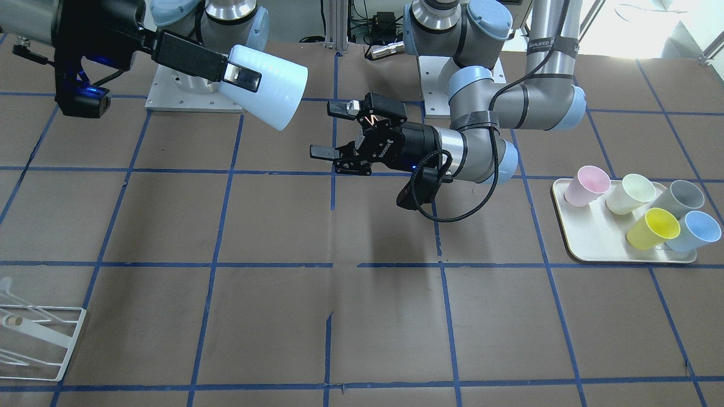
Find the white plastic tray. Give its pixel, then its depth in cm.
(593, 233), 91.8 cm
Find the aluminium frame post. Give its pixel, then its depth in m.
(336, 11), 1.089 m
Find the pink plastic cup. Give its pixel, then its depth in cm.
(590, 182), 93.9 cm
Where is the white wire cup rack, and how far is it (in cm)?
(36, 342), 73.8 cm
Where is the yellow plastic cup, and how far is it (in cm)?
(651, 231), 85.0 cm
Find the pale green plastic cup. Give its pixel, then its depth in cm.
(634, 190), 93.2 cm
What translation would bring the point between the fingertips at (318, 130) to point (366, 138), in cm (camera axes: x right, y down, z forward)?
6.6, 1.0, 0.9
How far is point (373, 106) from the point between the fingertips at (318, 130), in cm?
9.1
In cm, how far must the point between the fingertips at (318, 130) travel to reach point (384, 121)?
9.3
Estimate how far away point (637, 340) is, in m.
0.803
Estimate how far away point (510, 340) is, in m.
0.793
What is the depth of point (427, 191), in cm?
54.4
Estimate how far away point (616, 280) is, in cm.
86.9
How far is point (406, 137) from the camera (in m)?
0.558
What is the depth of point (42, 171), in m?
0.939
